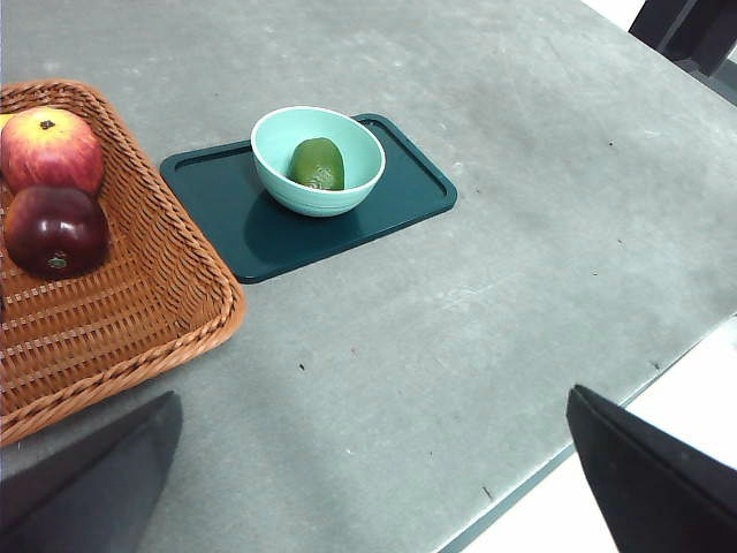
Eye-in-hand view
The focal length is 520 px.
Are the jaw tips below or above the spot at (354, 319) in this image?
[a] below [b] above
[a] below
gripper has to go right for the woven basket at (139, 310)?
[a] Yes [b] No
[b] No
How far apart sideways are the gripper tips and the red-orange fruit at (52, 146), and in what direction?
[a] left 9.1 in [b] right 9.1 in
[a] left 9.1 in
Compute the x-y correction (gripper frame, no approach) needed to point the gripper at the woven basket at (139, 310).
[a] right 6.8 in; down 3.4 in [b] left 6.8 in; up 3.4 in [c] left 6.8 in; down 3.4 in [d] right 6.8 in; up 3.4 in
[c] left 6.8 in; down 3.4 in
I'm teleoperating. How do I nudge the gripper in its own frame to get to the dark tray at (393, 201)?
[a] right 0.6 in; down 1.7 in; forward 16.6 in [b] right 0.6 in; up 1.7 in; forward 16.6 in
[a] right 0.6 in; down 1.7 in; forward 16.6 in
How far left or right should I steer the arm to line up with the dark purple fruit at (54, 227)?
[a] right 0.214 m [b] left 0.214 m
[b] left 0.214 m
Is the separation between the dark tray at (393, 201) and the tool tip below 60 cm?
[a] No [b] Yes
[b] Yes
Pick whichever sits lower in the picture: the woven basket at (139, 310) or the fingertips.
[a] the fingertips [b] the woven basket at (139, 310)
[a] the fingertips
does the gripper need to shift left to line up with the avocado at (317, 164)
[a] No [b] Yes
[b] Yes
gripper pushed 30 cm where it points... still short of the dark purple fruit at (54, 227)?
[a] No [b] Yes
[a] No
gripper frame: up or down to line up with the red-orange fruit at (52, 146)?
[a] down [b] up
[b] up
